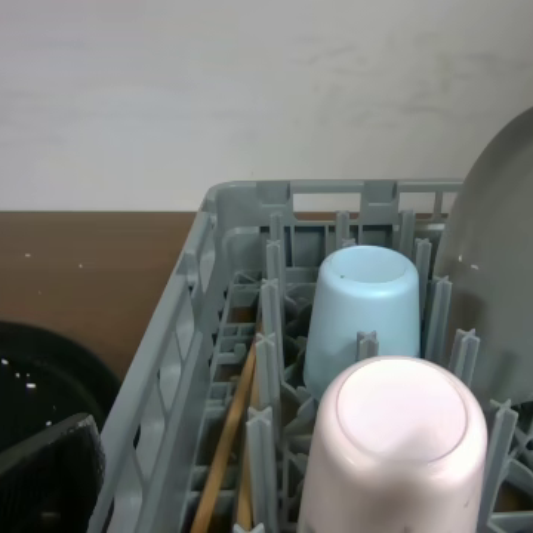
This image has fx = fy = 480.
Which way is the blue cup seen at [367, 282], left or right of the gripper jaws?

Going by the photo, right.

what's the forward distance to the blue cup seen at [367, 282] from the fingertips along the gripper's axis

About 16.9 cm, forward only.

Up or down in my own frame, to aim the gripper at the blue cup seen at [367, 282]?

It's down in the gripper's frame.

